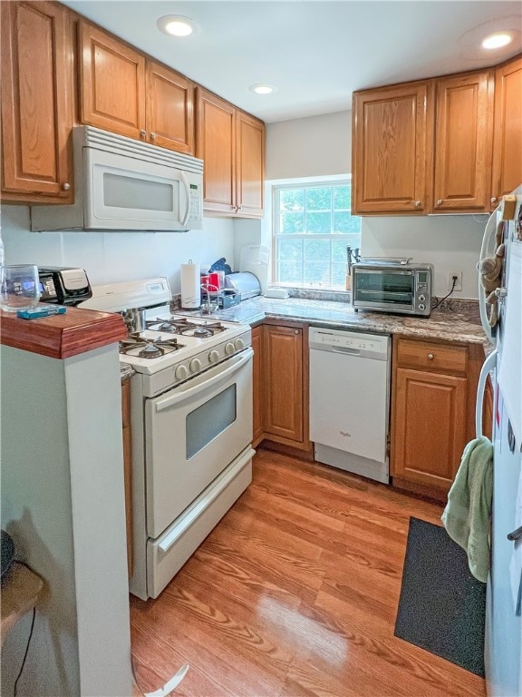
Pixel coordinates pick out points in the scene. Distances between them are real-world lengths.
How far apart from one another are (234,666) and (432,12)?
2.51m

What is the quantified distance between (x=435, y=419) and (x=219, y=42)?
2087 mm

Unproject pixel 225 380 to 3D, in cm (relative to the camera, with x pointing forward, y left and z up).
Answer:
(208, 18, -16)

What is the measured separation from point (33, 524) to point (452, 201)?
95.0 inches

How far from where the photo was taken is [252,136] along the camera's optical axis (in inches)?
118

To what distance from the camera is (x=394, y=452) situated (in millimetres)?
2377

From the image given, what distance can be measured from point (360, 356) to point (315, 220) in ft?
4.50

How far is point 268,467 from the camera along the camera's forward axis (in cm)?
268

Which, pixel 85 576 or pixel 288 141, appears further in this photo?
pixel 288 141

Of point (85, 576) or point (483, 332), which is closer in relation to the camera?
point (85, 576)

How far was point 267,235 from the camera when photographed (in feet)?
11.1

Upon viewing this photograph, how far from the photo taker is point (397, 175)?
2.46m

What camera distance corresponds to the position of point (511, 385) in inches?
34.2

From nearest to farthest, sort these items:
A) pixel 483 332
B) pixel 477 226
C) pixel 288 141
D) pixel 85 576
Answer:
pixel 85 576 < pixel 483 332 < pixel 477 226 < pixel 288 141

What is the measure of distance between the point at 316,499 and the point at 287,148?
2422mm

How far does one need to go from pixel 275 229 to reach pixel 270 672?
9.45 feet

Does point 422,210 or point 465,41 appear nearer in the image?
point 465,41

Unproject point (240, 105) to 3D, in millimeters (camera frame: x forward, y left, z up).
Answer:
(2775, 133, 1585)

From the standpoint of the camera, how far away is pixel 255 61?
210cm

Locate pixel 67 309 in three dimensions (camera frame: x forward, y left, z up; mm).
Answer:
(991, 452, 92)

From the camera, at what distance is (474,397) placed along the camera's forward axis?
2104mm

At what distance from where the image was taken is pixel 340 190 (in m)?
3.15

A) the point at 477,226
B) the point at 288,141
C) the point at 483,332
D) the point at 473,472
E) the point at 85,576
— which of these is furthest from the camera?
the point at 288,141
